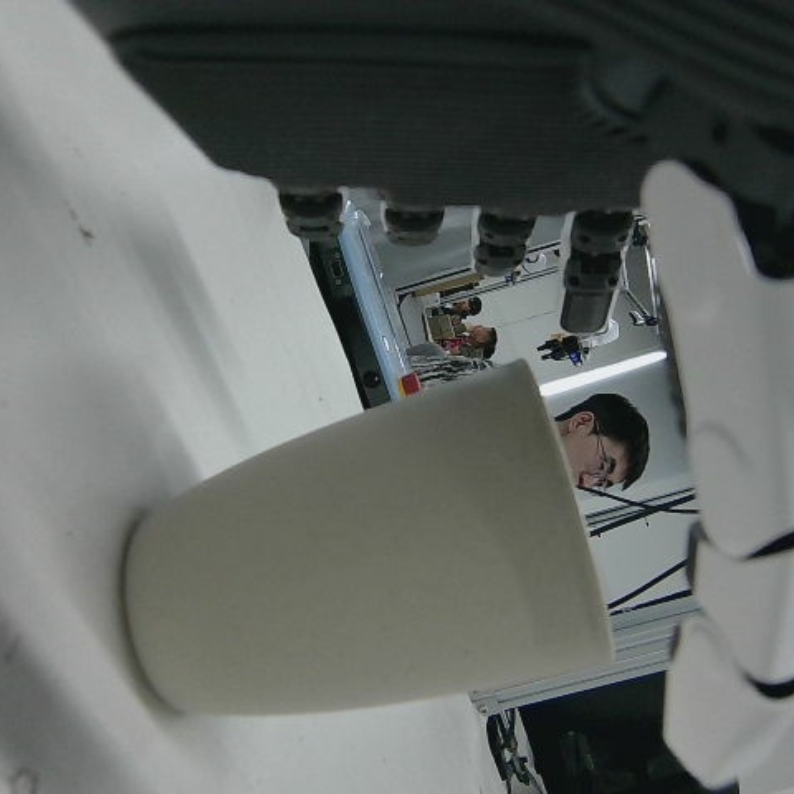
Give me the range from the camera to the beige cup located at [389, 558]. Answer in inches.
6.2 inches.
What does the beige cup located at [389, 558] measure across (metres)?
0.064 metres.
